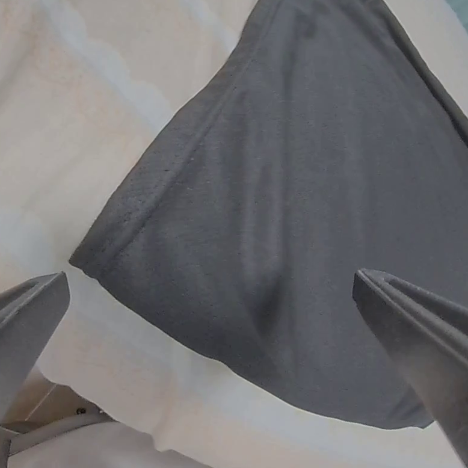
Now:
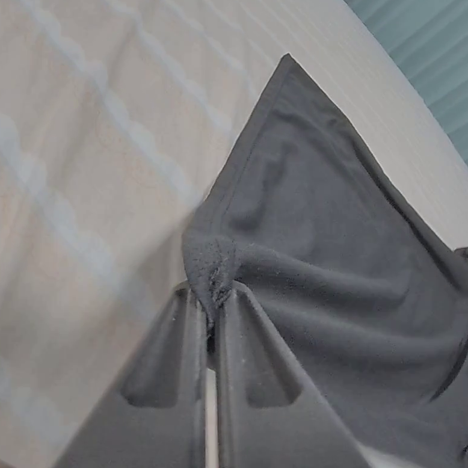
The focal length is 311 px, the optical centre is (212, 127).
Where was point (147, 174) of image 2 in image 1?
out of view
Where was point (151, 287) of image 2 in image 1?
[169, 102]
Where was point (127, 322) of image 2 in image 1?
[143, 136]
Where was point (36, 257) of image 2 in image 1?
[38, 59]
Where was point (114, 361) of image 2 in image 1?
[125, 180]
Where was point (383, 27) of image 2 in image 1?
out of view
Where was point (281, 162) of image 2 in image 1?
[311, 14]
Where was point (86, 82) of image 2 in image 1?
out of view
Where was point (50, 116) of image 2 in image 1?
out of view
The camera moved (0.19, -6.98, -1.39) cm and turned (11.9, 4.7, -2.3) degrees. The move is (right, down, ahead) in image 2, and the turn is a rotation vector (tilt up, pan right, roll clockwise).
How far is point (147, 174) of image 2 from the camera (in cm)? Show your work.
Same point in image 1: out of view, so can't triangulate
Depth by eye ≈ 19.4 cm
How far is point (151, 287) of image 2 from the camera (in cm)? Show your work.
Same point in image 1: (169, 102)
Lens distortion: too large to triangulate
Depth by eye ≈ 15.7 cm
